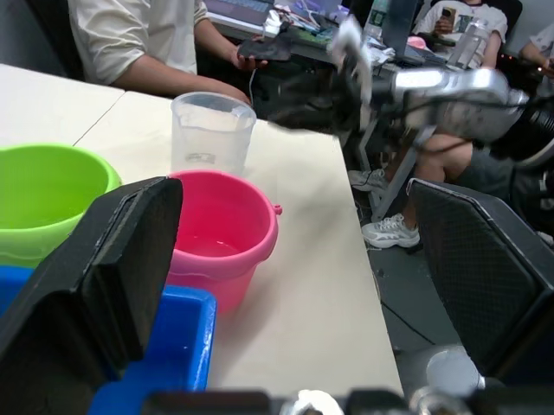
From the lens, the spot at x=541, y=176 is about 37.4 cm away.
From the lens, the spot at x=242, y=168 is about 48.8 cm away.
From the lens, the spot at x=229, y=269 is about 25.5 cm away.
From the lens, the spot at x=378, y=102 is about 38.4 cm away.
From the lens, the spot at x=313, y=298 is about 35.5 cm away.
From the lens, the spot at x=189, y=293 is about 22.8 cm away.
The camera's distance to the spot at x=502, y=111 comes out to 36.9 cm.
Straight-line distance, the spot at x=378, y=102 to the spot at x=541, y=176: 19.9 cm.
